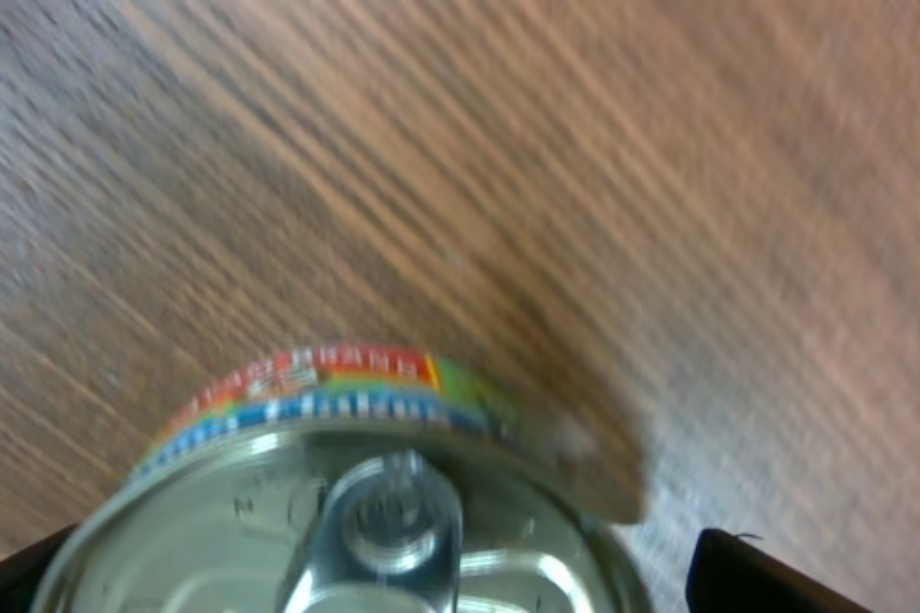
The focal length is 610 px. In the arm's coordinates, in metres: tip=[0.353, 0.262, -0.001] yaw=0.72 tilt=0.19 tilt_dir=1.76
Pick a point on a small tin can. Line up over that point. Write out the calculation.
Small tin can: at (341, 529)
Going straight down, the gripper lands at: (390, 524)
Offset right in the picture: about -0.008 m
Offset up in the picture: about 0.017 m
Picture right, in the arm's axes = (cos(yaw), sin(yaw)) = (cos(0.72), sin(0.72)) = (0.752, 0.659)
Picture up, in the arm's axes = (-sin(yaw), cos(yaw)) = (-0.659, 0.752)
Move = offset right * picture right + offset up * picture up = -0.008 * (0.752, 0.659) + 0.017 * (-0.659, 0.752) = (-0.017, 0.008) m
Target = tip + move = (0.353, 0.262) + (-0.017, 0.008) = (0.336, 0.270) m
Distance to move = sqrt((-0.017)^2 + 0.008^2) = 0.019 m
Lined up before the move (within 0.02 m)? 0.019 < 0.02, so yes
